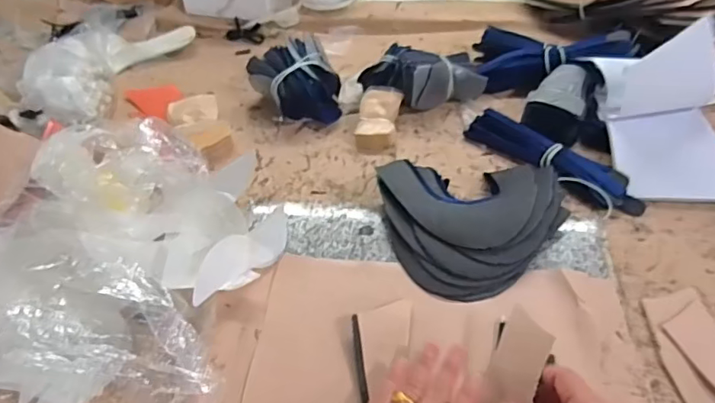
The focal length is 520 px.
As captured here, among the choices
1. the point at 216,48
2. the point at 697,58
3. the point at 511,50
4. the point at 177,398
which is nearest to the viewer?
the point at 177,398

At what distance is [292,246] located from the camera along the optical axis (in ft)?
1.850

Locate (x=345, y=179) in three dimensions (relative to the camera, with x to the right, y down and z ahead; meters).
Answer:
(-0.015, -0.027, 0.654)

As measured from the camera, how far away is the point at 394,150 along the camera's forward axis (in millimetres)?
684

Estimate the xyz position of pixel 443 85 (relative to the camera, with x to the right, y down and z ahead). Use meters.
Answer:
(0.115, -0.156, 0.707)

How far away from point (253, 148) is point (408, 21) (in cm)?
35.2

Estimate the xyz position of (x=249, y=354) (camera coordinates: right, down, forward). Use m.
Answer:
(-0.098, 0.139, 0.478)

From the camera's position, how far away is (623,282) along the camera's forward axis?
54.2 cm

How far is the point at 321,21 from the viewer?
0.866 meters

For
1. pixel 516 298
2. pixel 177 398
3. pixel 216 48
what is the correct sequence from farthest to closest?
pixel 216 48 > pixel 516 298 > pixel 177 398

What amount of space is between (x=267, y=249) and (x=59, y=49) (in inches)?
18.33

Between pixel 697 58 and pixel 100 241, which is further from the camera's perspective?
pixel 697 58

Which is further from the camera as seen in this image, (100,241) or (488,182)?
(488,182)

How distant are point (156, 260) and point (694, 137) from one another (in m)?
0.620

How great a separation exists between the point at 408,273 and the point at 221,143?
1.032 feet

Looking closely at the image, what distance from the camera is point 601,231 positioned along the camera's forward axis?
563mm

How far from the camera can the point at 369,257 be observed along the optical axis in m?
0.549

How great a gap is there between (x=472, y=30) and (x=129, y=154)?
54.4 cm

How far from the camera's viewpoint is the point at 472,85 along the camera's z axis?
28.55 inches

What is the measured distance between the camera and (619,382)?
0.447m

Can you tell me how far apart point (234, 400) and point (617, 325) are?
0.349m

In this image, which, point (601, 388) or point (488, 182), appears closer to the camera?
point (601, 388)

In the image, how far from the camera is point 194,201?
1.785 ft
